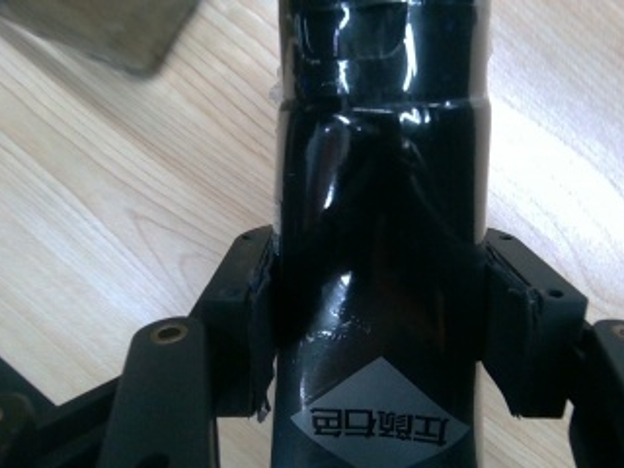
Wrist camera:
> Where along the depth axis is the table located at (609, 147), counting from the camera (cm)? A rough figure will do.
16 cm.
> Which sits closer to the camera, the point at (112, 117) or the point at (623, 385), in this frame?
The point at (623, 385).
> Estimate depth: the black bottle located at (383, 195). [cm] A rough figure will do.
7 cm.
> Can you tell how far the point at (24, 45) is from the camera (cm)? A rough figure will do.
20 cm.
> How much farther from the camera is the point at (57, 328) than the point at (507, 75) (cm)? A rough figure will do.
5 cm.
> Can you measure the black bottle located at (383, 195) to the point at (507, 75) (cm)? A rough figure will do.
13 cm.
> In this picture, how far from the camera is the point at (574, 275) (cm)? A rough figure will do.
16 cm.
